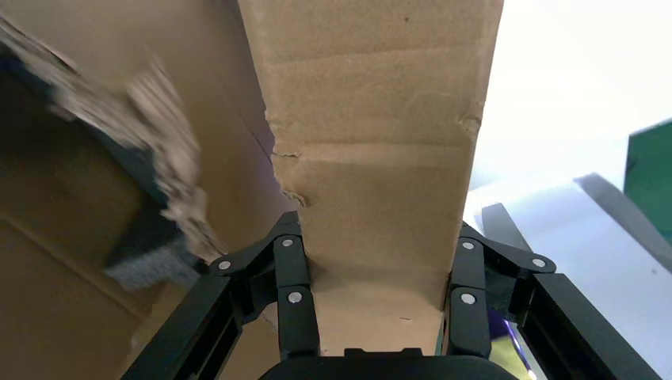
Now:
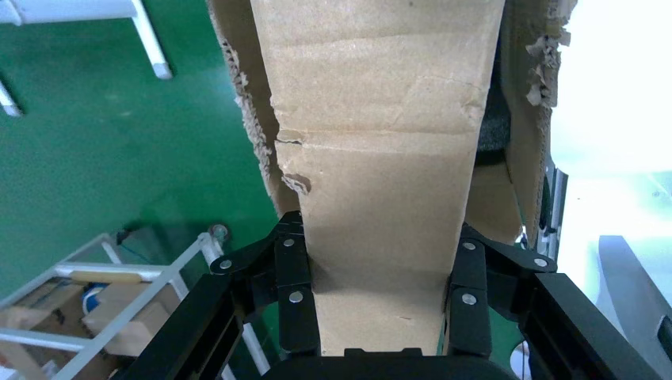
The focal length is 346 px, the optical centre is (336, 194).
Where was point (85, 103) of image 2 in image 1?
out of view
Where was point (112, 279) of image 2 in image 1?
out of view
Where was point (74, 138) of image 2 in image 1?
out of view
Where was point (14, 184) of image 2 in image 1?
out of view
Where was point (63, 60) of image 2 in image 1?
out of view
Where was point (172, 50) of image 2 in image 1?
out of view
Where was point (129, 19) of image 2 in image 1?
out of view
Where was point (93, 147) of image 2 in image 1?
out of view
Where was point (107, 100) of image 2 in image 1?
out of view
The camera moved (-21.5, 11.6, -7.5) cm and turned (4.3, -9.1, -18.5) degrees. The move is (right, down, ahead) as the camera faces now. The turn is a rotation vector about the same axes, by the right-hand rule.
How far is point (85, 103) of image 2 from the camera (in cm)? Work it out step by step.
Same point in image 1: out of view, so can't triangulate
Depth by eye: about 156.0 cm
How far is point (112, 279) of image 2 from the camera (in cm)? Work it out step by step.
Same point in image 1: out of view, so can't triangulate
Depth by eye: about 139.2 cm
